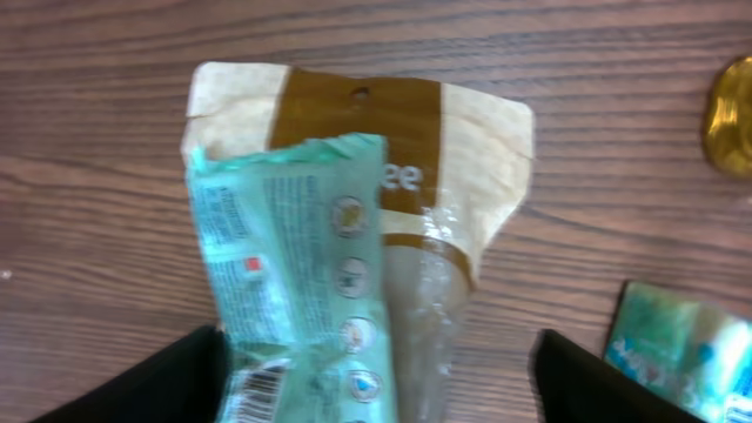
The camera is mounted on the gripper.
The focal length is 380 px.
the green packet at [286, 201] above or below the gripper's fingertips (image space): Above
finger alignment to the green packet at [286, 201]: Left 3 cm; up 2 cm
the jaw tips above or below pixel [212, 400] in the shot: Above
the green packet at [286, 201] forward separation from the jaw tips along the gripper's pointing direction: 4 cm
